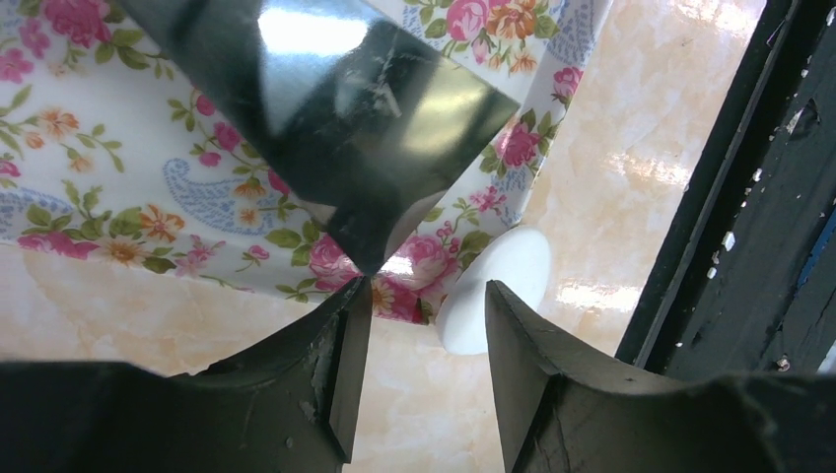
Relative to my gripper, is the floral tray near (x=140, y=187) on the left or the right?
Left
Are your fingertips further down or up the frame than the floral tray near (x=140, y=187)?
Down
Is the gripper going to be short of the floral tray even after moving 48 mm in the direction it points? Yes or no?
No
